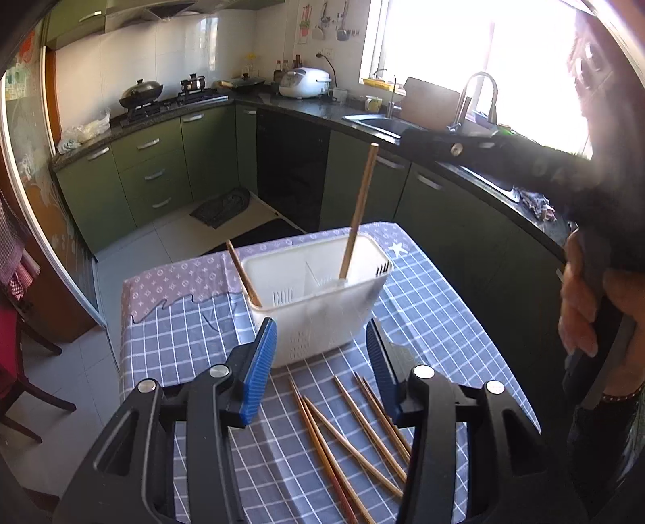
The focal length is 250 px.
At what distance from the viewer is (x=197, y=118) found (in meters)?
1.232

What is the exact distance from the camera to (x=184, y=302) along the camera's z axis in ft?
1.184

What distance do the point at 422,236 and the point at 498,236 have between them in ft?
1.015

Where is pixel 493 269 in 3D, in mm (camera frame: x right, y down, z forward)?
(609, 17, 720)

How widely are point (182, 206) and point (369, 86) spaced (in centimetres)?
151.5

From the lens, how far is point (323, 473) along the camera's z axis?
0.707 feet

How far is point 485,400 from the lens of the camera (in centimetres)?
5.6

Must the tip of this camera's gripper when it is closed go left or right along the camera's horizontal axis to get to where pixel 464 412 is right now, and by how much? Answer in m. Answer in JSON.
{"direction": "right", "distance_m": 0.045}

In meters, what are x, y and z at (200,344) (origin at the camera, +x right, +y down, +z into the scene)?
(-0.174, 0.116, 0.318)

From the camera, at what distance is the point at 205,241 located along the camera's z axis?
1.481 meters

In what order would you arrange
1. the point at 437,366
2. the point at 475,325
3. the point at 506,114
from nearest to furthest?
the point at 437,366 → the point at 475,325 → the point at 506,114

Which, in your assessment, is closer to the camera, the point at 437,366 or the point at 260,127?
the point at 437,366

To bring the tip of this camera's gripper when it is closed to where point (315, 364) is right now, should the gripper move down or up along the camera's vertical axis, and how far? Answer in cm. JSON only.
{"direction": "down", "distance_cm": 10.3}

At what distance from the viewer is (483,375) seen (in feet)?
1.028

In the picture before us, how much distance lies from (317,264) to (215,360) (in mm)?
198

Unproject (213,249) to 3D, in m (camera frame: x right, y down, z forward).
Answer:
(-0.664, -0.089, 1.434)

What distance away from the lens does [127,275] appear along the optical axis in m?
1.201

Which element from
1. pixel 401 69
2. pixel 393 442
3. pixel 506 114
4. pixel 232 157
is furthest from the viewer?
pixel 232 157

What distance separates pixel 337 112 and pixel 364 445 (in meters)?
1.299

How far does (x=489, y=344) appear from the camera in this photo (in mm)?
355

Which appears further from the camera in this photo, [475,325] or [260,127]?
[260,127]

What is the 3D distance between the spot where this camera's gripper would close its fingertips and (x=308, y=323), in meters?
0.111

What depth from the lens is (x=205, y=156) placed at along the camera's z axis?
4.821 ft

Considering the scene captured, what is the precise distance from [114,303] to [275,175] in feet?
4.135

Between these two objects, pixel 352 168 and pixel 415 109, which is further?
pixel 415 109

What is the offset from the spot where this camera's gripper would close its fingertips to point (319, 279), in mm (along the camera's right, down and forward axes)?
(-1, -17, 150)

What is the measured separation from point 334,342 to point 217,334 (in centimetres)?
17.1
